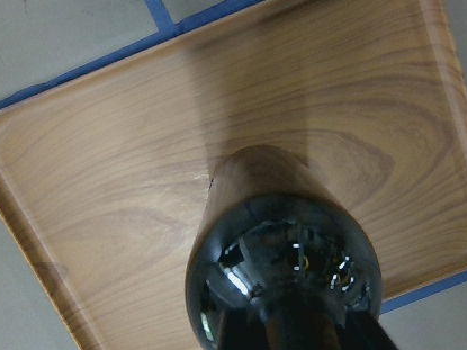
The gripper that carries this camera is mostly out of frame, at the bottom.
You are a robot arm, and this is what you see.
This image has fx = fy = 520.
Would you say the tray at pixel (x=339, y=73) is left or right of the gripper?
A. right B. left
A
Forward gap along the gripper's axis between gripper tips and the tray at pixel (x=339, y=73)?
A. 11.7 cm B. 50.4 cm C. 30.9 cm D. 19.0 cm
D
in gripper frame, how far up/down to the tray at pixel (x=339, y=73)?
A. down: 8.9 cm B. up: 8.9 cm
B
